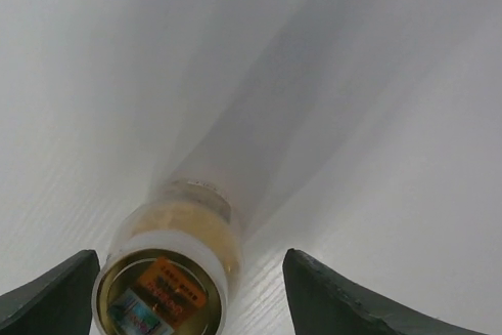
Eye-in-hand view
1. Is the bottle less than 2 centimetres from the gripper's fingertips? Answer yes or no.
No.
